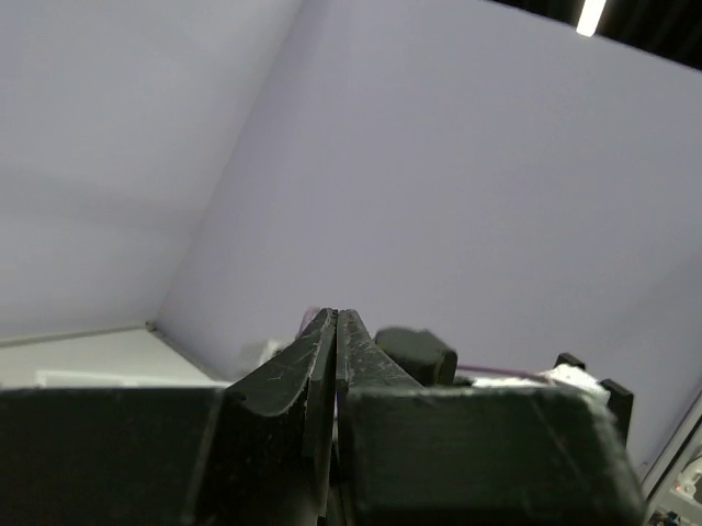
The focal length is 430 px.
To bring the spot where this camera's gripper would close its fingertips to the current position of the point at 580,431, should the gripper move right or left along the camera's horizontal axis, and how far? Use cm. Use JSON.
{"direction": "right", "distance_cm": 2.4}

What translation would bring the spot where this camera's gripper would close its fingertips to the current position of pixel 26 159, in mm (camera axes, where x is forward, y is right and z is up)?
(480, -480, 179)

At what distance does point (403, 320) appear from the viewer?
2.763ft

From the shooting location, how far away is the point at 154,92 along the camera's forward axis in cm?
75.1

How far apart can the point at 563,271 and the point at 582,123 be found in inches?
10.13

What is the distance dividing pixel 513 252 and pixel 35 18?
31.36 inches

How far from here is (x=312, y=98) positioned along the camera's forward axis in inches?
36.16

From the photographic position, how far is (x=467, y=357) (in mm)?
798

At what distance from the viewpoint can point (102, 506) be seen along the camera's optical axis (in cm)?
2.9

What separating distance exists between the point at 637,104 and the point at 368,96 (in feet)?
1.58

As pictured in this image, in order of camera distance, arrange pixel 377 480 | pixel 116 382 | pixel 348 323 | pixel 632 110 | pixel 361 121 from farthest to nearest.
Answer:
pixel 361 121
pixel 632 110
pixel 116 382
pixel 348 323
pixel 377 480

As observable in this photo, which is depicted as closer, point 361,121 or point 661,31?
point 361,121

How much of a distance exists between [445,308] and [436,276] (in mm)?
63

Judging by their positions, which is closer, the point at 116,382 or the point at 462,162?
the point at 116,382

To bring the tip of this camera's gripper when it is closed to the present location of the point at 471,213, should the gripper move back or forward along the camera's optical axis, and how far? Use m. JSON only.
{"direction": "forward", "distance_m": 0.651}

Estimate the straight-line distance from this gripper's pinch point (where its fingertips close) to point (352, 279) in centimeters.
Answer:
73.2

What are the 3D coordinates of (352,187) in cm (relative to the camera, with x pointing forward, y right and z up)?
(88.3, -0.3, 16.7)

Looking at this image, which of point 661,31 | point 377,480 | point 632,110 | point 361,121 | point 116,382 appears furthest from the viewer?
point 661,31

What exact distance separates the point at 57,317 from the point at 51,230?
19.1 cm

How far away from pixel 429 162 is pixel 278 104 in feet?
1.22

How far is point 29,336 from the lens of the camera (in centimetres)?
76.5

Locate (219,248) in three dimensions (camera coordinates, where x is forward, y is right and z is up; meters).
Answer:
(0.995, -0.312, 0.048)

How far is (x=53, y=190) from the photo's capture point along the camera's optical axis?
685mm

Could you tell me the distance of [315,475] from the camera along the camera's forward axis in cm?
7.2

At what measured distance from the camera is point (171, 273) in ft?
3.35

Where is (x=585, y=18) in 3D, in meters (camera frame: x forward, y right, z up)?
(2.325, 1.265, 1.376)

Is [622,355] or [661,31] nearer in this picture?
[622,355]
